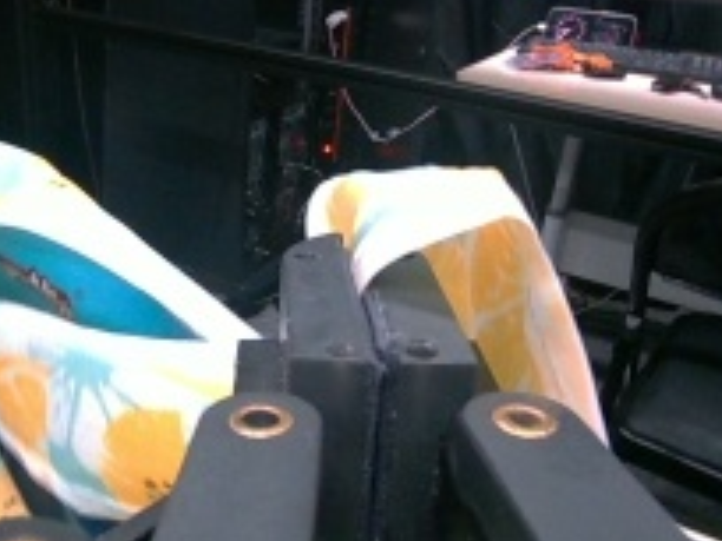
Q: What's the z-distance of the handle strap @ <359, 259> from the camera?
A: About 108 mm from the camera.
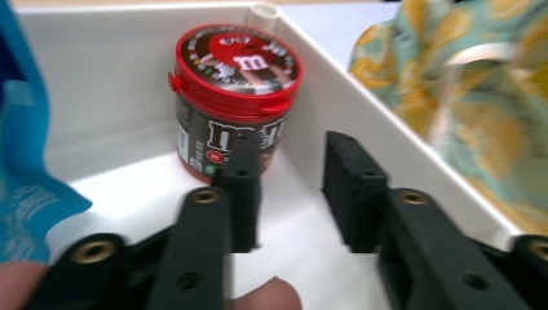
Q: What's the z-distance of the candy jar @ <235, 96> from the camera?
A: About 124 mm from the camera.
